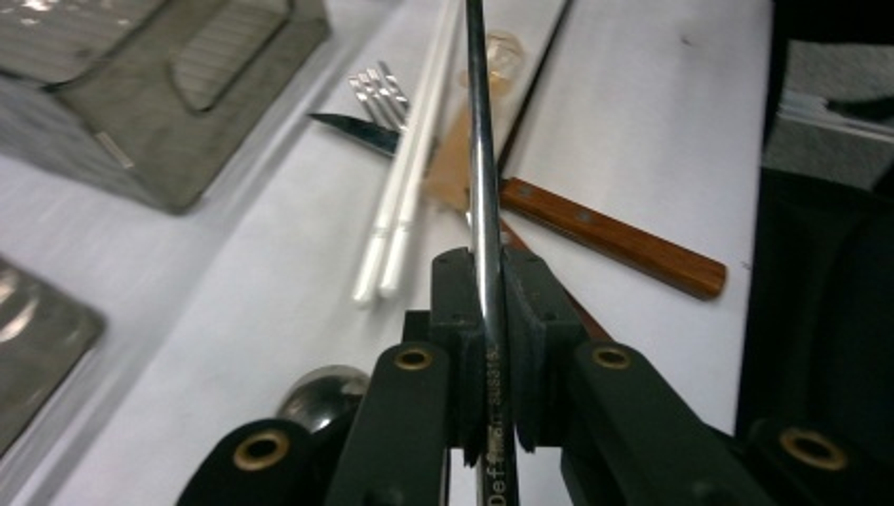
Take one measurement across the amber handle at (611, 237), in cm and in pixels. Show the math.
Physical size ≈ 1.4 cm
Edge pixels: (605, 253), (618, 222)
Size in the image = √((618 - 605)² + (253 - 222)²) = 34 px
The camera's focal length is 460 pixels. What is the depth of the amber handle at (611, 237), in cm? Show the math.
Depth = focal length × physical size / size in the image = 460 × 1.4 / 34 = 18.9 cm
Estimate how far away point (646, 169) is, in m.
0.220
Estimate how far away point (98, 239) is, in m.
0.208
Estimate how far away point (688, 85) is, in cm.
24.8
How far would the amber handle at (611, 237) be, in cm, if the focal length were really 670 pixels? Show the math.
Depth = focal length × physical size / size in the image = 670 × 1.4 / 34 = 27.6 cm
